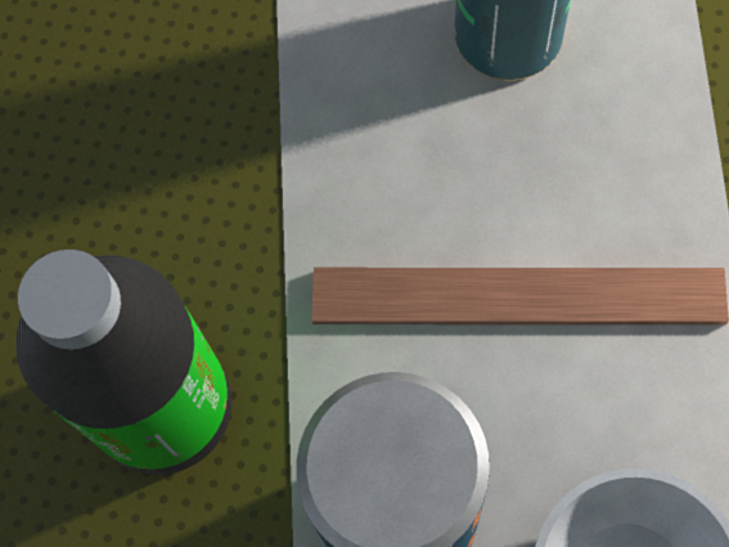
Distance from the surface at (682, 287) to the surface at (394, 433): 0.194 meters
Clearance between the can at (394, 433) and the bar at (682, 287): 0.052 meters
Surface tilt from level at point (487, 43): 90°
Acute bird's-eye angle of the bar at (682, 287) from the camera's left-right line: 1°
